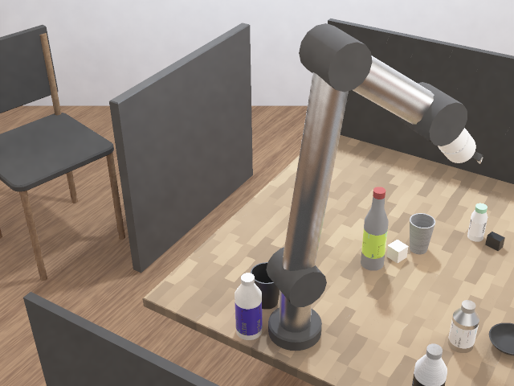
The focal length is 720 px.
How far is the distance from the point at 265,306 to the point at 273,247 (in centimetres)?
24.2

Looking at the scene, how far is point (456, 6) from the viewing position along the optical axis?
3744 mm

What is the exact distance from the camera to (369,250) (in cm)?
182.2

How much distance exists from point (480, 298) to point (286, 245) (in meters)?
0.56

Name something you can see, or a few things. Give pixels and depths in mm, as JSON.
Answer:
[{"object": "bottle", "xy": [463, 327], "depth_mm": 1576}]

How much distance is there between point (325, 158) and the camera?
1.39 meters

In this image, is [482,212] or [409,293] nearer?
[409,293]

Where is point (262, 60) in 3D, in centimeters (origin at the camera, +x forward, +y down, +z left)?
(394.2, -72.5, -2.9)

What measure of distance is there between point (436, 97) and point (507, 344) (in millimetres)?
620

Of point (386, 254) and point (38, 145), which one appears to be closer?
point (386, 254)

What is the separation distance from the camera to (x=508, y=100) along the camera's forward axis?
2054 mm

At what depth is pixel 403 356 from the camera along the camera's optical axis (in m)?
1.61

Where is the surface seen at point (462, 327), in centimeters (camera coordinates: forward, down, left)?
(157.8, 29.6, -45.1)

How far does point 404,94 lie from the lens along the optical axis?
1.36 metres

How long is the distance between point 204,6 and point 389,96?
8.546ft

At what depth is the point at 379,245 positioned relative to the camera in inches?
71.24

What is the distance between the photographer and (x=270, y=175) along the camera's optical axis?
3495 millimetres

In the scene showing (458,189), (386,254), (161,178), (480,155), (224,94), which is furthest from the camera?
(224,94)
